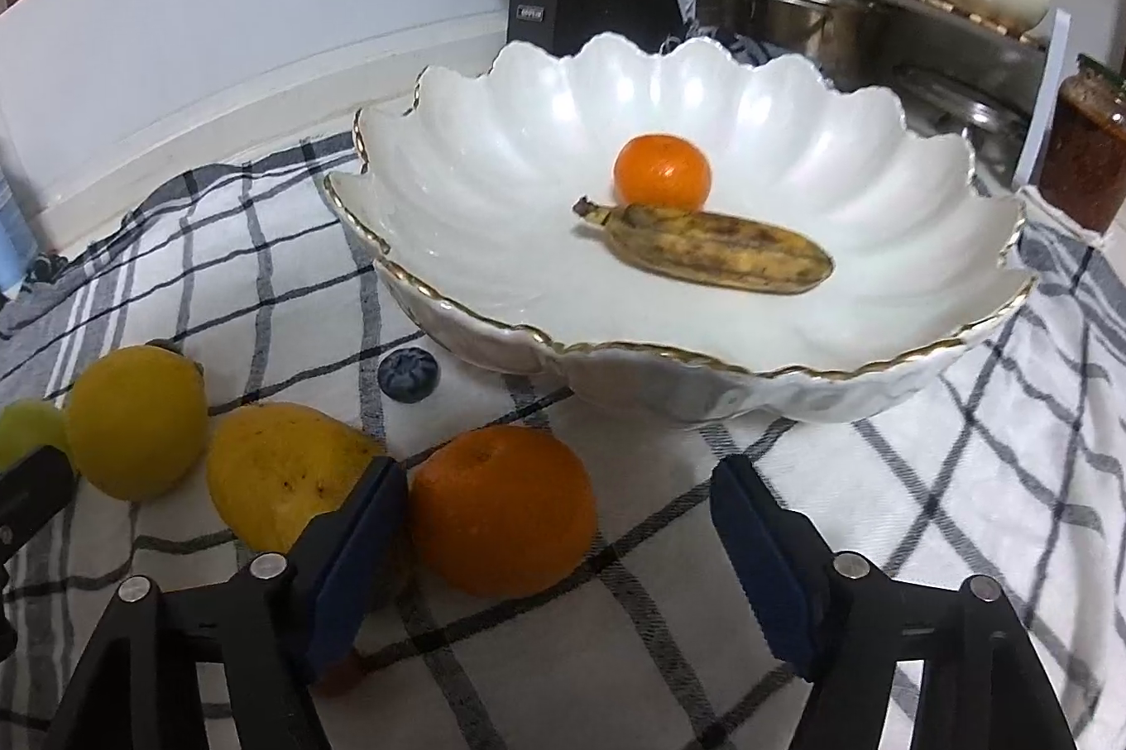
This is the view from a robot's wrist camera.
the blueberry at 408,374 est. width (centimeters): 2.3
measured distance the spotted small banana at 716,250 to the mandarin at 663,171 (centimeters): 5.3
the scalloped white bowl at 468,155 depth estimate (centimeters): 25.3
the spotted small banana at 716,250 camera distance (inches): 7.3
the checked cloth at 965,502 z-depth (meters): 0.129
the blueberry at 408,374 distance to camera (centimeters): 17.2
